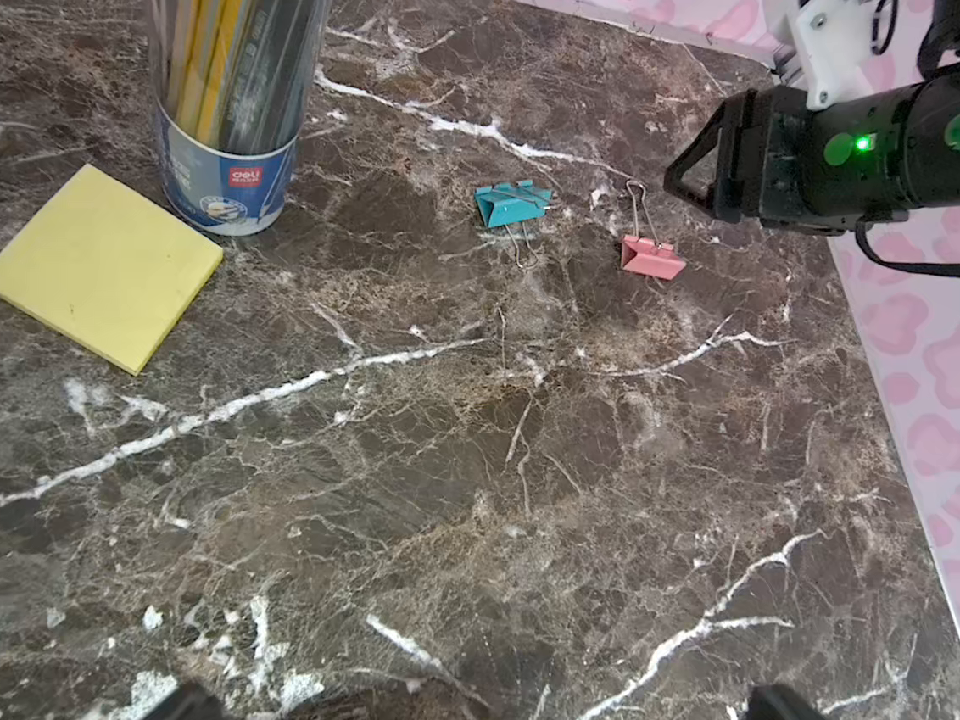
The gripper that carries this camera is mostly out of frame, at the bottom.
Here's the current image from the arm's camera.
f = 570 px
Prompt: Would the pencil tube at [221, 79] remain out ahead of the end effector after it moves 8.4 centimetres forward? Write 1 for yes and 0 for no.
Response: 1

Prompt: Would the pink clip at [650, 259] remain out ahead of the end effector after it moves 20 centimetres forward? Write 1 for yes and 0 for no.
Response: 1

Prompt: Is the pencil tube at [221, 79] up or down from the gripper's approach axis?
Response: up

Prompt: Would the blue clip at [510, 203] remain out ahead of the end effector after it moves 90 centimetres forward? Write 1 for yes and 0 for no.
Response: 0

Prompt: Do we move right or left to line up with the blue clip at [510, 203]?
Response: right

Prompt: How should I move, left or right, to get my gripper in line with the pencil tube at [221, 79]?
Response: left

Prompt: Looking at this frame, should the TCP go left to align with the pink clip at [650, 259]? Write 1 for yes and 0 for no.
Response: 0

